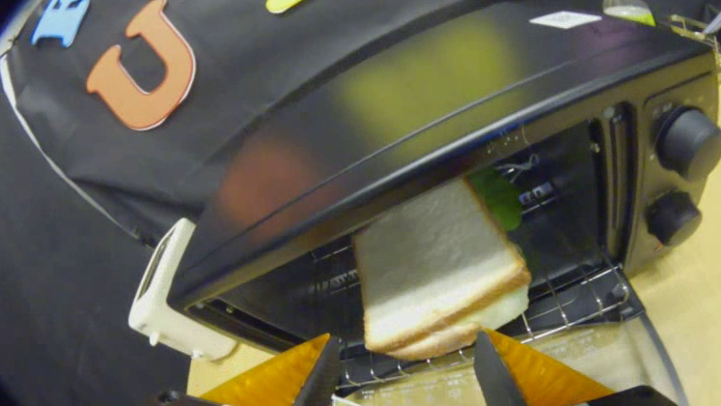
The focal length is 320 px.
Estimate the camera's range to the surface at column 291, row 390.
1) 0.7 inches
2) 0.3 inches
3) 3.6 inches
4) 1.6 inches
3

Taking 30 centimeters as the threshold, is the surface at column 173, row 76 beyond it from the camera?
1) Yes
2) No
1

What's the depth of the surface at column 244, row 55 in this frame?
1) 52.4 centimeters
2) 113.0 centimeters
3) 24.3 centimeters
1

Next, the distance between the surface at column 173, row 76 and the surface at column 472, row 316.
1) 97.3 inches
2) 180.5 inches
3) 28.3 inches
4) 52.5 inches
3

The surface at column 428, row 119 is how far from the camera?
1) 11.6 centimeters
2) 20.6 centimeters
1

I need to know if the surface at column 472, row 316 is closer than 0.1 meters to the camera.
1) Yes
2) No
2

